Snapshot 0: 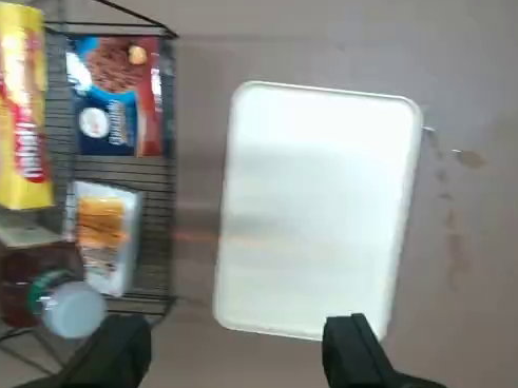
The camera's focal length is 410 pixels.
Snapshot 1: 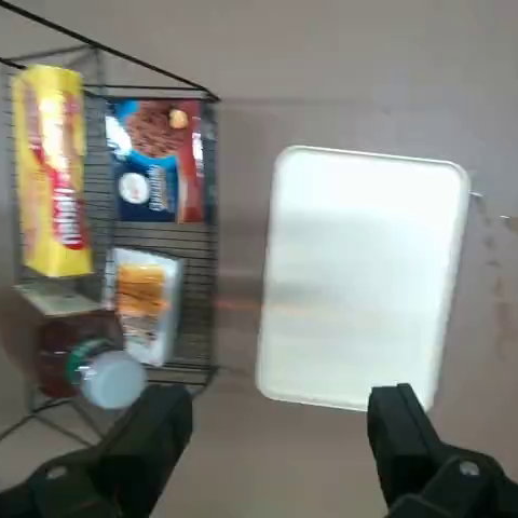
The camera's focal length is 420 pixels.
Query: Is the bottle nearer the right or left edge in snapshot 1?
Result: left
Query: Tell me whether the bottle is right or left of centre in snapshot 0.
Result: left
